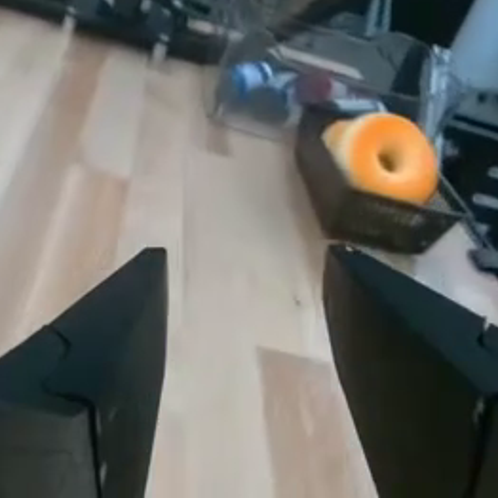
1. For the small black basket seen at column 365, row 219 to come late in a sideways sweep across the picture, which side should the sweep start on, left or right?
left
2. If you had to point to where the small black basket seen at column 365, row 219 isn't, would you point right or left of centre?
left
